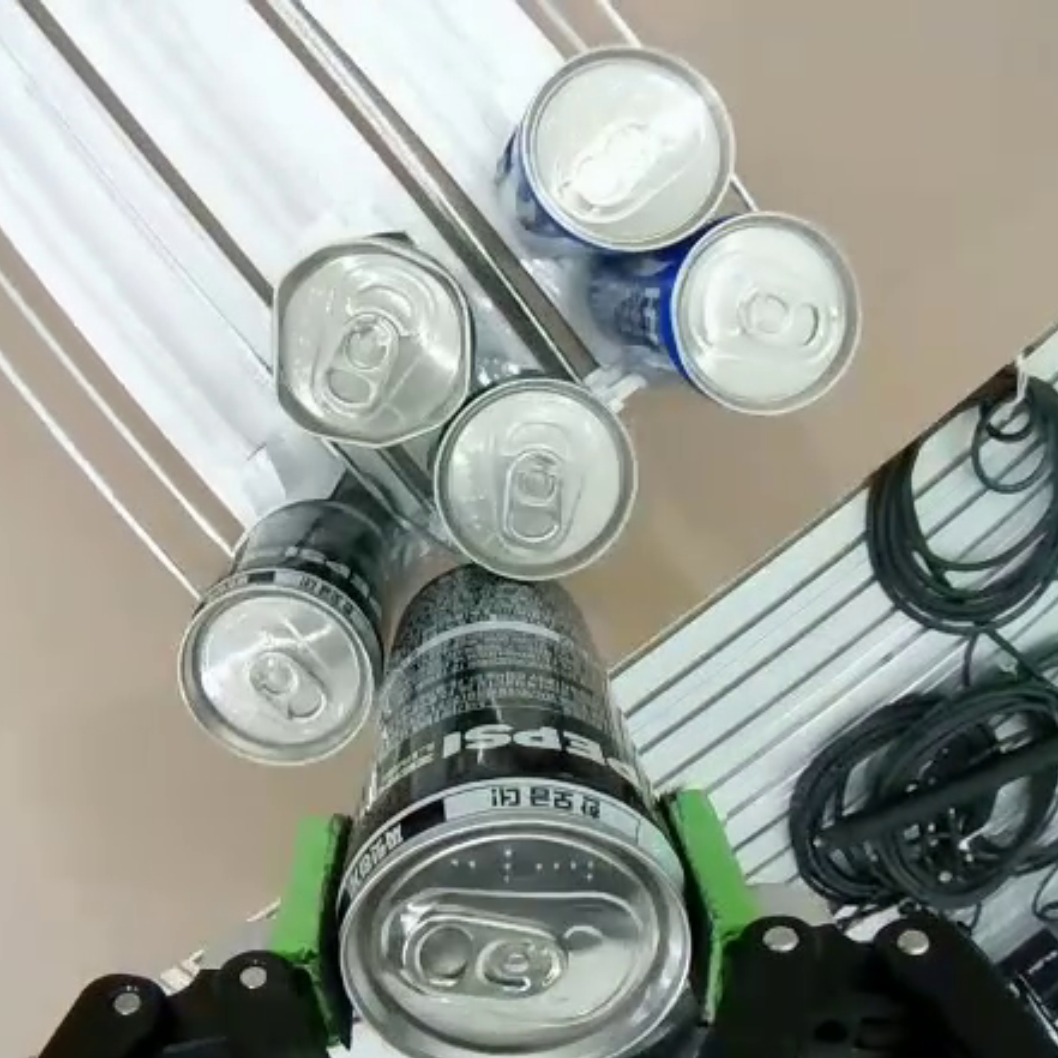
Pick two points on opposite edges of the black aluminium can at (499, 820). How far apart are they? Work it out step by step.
True size ≈ 4.8 cm
Edges: (356, 820), (660, 820)
Size in the image = 660 - 356 = 304 px
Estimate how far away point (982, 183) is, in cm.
32.7
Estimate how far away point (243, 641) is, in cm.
21.9
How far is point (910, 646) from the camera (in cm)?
56.8
